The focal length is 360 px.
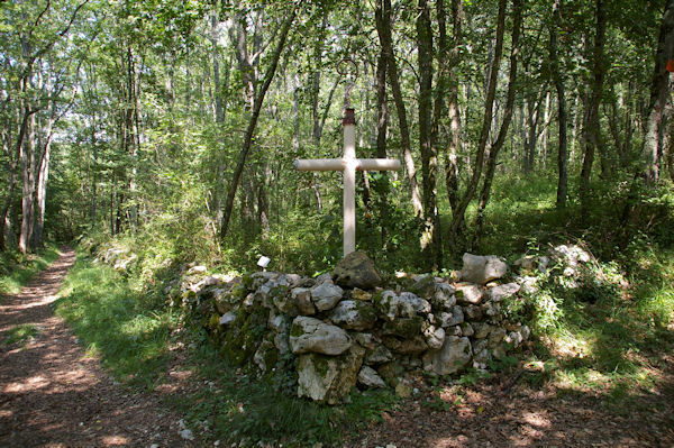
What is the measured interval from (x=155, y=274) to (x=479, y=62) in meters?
7.27

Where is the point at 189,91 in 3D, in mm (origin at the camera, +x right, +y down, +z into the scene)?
(-8136, -7301, 19656)

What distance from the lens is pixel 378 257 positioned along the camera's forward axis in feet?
16.4

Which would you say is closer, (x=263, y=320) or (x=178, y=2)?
(x=263, y=320)

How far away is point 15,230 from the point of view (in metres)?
21.8

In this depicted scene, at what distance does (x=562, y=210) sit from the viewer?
6.30 m

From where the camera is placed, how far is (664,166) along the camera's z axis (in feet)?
18.8

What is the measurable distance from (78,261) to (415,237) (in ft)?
47.9

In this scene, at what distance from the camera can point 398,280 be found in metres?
4.25

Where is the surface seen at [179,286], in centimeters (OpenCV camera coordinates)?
(-280, 112, 634)

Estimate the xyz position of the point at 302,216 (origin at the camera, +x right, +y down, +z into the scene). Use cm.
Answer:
(-62, -14, 641)

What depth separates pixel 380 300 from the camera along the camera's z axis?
3678 mm

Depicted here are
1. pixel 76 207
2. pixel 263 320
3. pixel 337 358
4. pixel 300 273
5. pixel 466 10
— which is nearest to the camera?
pixel 337 358

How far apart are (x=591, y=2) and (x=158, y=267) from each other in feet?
30.5

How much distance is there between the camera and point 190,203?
715cm

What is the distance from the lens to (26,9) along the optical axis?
12.8 m

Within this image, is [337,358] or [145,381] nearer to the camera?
[337,358]

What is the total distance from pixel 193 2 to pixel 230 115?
3.92 metres

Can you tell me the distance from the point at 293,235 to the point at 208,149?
11.5ft

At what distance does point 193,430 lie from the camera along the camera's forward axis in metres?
3.50

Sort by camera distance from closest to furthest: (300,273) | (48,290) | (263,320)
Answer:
(263,320), (300,273), (48,290)

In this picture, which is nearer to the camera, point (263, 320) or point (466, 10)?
point (263, 320)

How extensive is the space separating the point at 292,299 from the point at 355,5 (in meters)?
5.19
